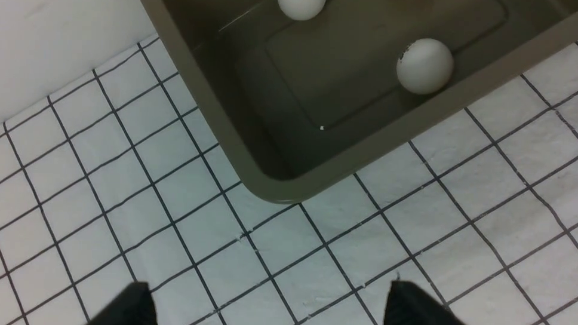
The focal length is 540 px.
Distance from camera to point (x=125, y=132): does it exceed 23 cm? (Y/N)
Y

Tell me the distance from the viewpoint to point (x=202, y=244). [cm]
41.8

What depth would a depth sensor at the camera report for point (x=515, y=305)? [cm]
37.3

what depth is point (x=424, y=266) at
[cm]
38.9

